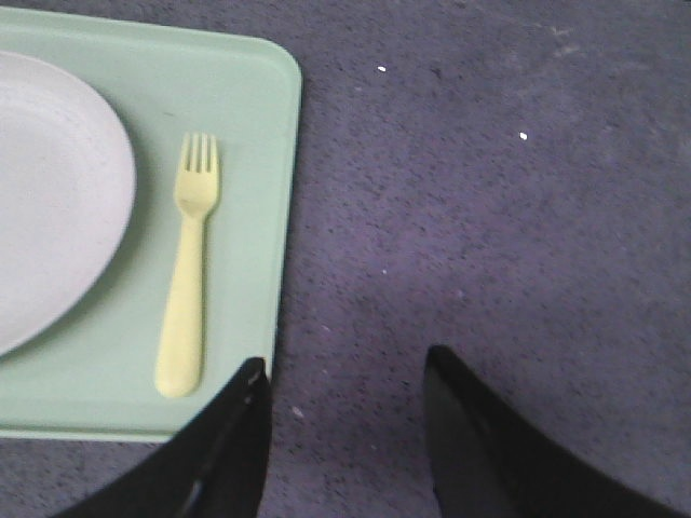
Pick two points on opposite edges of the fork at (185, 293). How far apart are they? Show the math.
True size ~ 16.1 cm
Endpoints: (175, 396), (203, 134)
Size in the image = sqrt((203 - 175)**2 + (396 - 134)**2) = 263 px
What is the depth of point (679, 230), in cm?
36.5
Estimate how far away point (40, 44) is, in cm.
35.6
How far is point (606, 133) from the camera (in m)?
0.392
